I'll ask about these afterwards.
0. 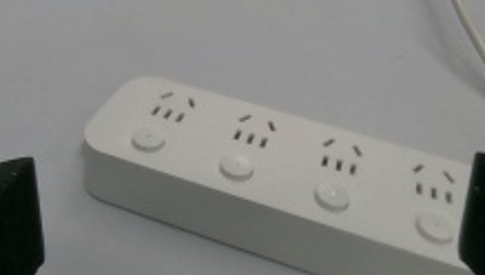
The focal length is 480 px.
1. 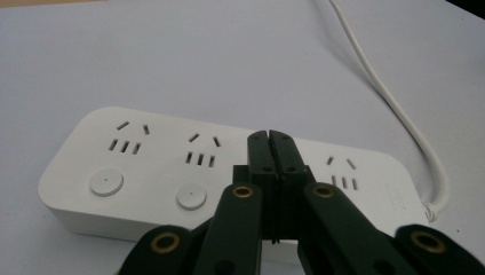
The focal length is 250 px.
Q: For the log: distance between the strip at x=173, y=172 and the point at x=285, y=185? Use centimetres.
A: roughly 7.1 cm
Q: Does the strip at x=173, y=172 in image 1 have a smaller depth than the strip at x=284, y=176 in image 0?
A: yes
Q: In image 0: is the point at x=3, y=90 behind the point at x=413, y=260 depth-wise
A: yes
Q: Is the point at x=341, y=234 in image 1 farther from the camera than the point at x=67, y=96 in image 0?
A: no
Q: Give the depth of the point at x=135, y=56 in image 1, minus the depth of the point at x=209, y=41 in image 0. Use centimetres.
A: -12.4 cm
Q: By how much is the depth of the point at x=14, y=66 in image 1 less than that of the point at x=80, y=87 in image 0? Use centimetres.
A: 8.6 cm
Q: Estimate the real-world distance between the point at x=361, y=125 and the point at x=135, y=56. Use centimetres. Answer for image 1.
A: roughly 21.8 cm
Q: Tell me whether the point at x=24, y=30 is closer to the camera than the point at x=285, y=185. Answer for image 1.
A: no
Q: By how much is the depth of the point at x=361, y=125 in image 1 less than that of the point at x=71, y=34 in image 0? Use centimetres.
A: 11.6 cm
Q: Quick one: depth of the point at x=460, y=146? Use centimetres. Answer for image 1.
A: roughly 22.3 cm
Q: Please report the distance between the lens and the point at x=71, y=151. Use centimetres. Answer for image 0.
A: roughly 24.3 cm
